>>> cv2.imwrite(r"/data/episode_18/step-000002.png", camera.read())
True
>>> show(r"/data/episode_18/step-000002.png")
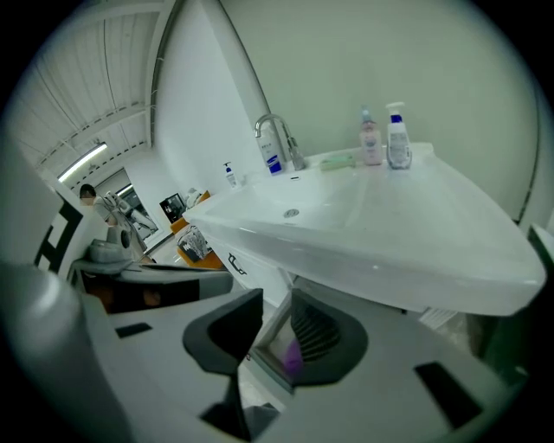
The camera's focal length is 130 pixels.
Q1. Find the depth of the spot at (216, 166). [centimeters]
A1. about 107.9 cm

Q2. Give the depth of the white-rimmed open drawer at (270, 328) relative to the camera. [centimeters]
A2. about 26.1 cm

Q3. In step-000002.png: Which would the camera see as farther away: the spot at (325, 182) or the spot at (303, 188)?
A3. the spot at (303, 188)

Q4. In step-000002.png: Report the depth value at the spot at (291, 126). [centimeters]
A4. about 67.1 cm

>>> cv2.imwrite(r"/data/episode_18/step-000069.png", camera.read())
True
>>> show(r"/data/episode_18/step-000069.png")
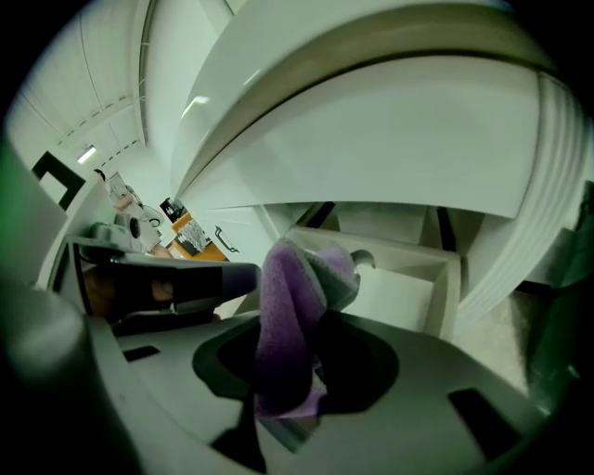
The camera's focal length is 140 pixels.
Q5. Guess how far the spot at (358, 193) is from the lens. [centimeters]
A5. about 10.3 cm

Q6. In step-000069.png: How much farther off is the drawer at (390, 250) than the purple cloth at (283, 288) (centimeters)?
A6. about 7.7 cm

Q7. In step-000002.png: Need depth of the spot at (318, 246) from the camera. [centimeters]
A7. about 11.4 cm

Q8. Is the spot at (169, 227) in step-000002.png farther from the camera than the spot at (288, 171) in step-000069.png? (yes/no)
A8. yes

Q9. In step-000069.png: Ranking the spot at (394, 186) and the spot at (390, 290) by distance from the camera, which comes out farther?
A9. the spot at (390, 290)

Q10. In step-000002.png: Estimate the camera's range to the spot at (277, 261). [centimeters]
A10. about 18.0 cm

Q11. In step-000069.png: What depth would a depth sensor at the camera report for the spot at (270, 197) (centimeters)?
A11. about 17.2 cm

